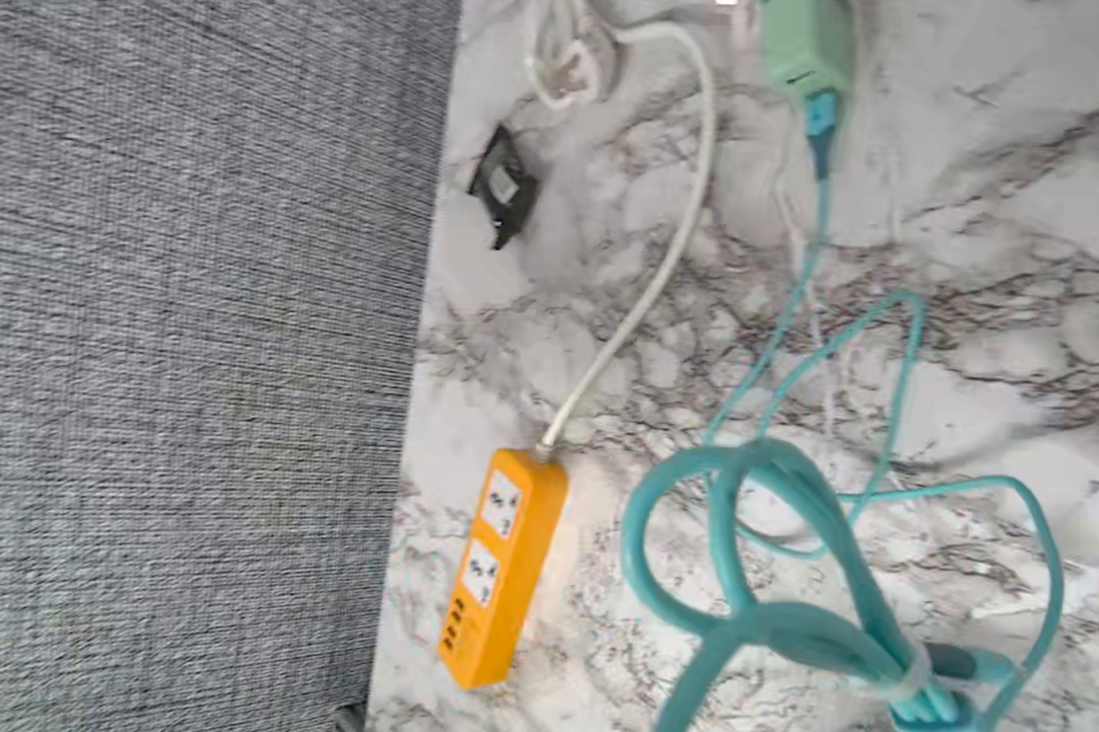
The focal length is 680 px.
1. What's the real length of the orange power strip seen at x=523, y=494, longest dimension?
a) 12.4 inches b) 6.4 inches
b
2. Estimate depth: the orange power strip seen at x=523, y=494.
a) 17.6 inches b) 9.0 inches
a
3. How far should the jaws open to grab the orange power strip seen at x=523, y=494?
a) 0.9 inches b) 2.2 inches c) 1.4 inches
b
